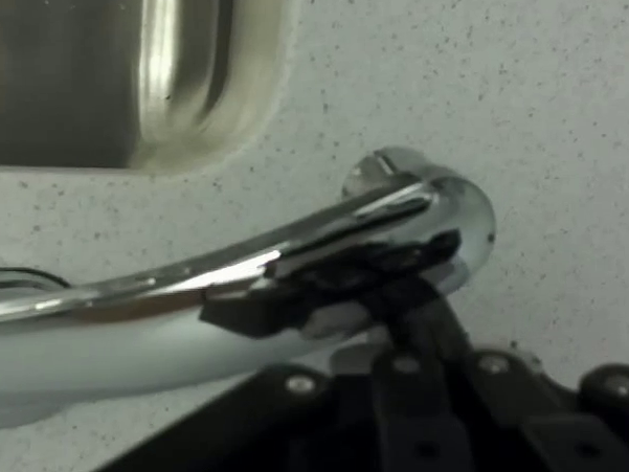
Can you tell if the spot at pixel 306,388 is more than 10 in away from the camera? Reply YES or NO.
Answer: NO
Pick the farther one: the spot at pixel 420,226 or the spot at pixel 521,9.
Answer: The spot at pixel 521,9
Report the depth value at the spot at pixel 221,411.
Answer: 4.5 in
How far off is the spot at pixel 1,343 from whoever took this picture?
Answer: 6.5 in
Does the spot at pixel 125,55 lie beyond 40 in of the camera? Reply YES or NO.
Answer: NO
